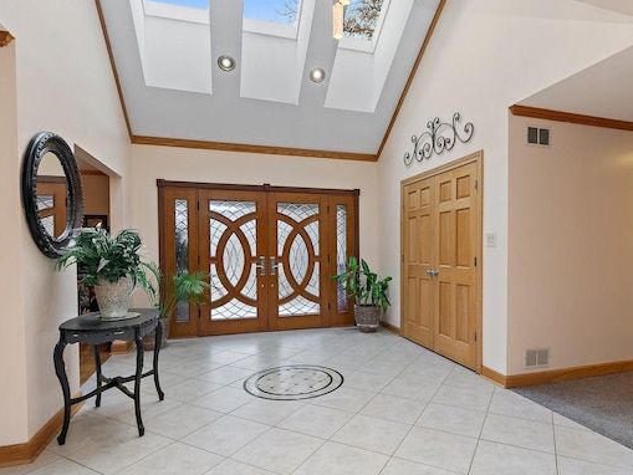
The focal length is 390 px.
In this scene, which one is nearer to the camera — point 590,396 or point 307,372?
point 590,396

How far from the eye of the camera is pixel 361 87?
16.6 feet

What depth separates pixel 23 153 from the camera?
2.44 m

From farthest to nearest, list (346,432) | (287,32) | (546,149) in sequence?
(287,32), (546,149), (346,432)

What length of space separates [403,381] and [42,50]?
145 inches

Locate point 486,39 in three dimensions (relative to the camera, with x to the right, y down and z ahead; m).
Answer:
(1.53, -1.78, 3.43)

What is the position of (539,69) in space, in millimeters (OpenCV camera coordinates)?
(1700, -1283, 2876)

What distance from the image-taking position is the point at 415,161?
15.5 feet

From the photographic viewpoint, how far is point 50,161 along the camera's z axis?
2829 millimetres

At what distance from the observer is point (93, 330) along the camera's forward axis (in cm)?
258

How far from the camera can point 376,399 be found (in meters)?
3.07

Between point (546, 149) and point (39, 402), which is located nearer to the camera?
point (39, 402)

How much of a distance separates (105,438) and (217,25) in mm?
3776

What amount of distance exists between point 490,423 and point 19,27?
384cm

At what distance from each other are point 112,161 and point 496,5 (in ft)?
13.0

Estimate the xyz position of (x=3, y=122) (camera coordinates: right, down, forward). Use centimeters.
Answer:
(-176, -65, 235)

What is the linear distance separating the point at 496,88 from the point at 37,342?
3.90m

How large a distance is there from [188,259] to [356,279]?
7.47ft

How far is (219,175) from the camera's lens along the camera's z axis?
5363 mm

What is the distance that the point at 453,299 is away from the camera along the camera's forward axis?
3.98 meters

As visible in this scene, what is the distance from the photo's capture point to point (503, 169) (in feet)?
10.6

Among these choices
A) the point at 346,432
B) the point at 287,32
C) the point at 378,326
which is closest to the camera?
the point at 346,432

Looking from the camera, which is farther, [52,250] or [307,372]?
[307,372]
